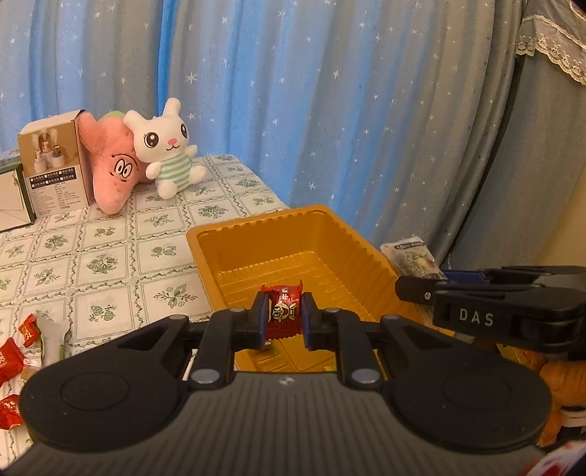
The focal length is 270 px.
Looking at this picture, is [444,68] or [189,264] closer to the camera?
[189,264]

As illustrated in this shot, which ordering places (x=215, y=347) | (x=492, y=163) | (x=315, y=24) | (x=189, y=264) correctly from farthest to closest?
(x=492, y=163), (x=315, y=24), (x=189, y=264), (x=215, y=347)

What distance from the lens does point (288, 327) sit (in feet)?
0.442

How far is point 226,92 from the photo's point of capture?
0.630 m

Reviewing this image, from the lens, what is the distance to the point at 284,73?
668mm

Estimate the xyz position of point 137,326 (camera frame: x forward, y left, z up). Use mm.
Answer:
(268, 170, -109)

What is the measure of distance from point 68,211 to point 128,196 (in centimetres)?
14.3

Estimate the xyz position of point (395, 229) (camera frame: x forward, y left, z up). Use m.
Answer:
(1.087, -0.457, 0.010)

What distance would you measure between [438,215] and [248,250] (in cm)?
93.2

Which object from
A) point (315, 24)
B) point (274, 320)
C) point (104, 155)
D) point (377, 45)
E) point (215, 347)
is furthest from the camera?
point (377, 45)

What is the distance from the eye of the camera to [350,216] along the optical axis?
106.4 centimetres

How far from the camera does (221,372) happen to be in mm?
61

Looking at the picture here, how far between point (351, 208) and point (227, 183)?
1.957 feet

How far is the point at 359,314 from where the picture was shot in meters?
0.328

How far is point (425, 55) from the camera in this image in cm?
69.7

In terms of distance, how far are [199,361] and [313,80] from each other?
0.794 metres

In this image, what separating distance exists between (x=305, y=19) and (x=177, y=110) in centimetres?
44.0

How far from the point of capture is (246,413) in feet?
0.157

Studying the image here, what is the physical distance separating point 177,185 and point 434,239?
110.1cm

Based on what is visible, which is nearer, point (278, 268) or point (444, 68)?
point (278, 268)

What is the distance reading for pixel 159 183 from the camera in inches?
18.38

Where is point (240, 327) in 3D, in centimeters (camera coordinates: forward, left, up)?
(9.5, 1.6, -3.5)

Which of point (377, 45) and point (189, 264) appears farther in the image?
point (377, 45)
